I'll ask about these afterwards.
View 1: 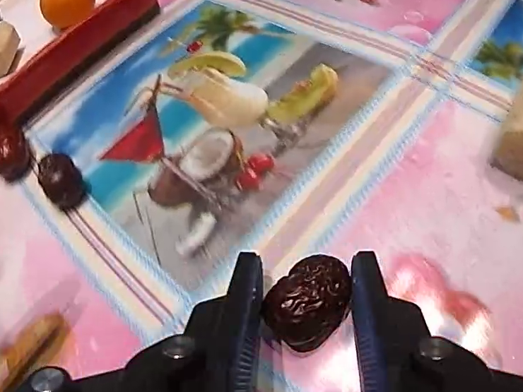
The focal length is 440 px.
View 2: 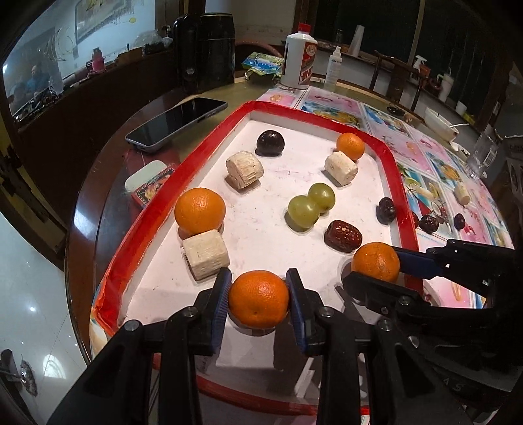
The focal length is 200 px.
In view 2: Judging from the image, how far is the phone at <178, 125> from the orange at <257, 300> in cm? 25.2
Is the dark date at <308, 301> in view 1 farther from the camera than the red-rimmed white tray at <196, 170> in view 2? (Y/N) N
